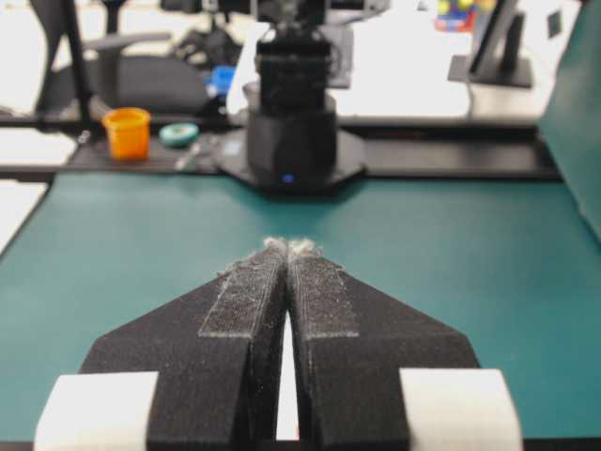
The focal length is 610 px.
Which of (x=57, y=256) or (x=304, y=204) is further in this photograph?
(x=304, y=204)

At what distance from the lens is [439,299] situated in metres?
0.606

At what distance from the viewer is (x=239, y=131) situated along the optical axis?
0.897 metres

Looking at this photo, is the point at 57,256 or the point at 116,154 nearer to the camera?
the point at 57,256

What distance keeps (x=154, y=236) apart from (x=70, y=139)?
0.312 metres

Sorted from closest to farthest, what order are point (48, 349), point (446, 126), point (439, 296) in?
point (48, 349) < point (439, 296) < point (446, 126)

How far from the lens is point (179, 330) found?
0.298 ft

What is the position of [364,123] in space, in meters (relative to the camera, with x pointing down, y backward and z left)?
(-0.170, -0.937, -0.105)

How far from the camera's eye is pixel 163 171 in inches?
31.63

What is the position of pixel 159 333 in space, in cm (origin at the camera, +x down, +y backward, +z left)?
(1.4, -8.9, 2.0)

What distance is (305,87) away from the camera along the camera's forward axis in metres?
0.745

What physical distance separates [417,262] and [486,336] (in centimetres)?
12.5

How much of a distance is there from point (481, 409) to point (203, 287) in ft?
0.194

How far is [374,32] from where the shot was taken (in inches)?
60.36

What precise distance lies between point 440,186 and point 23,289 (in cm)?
51.8

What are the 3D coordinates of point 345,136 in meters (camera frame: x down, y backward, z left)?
(-0.140, -0.875, -0.070)

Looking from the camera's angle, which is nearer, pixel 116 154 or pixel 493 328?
pixel 493 328

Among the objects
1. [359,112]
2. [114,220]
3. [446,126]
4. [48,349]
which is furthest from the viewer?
[359,112]

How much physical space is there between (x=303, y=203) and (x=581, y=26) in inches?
16.29

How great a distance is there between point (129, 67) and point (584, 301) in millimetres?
1411

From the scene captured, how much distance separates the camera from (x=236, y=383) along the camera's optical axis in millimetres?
80

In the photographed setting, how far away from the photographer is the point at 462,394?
3.00 inches

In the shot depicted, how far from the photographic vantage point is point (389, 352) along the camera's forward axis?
0.267ft
